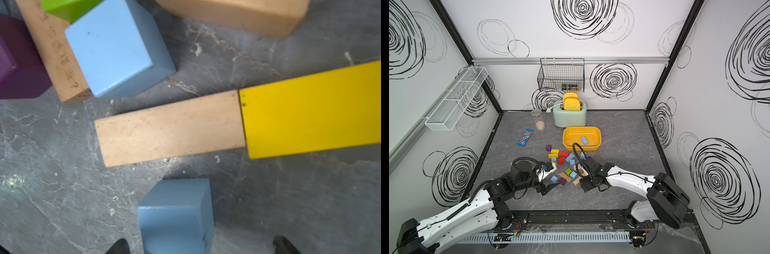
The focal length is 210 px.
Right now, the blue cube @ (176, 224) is 1.8 cm from the gripper tips.
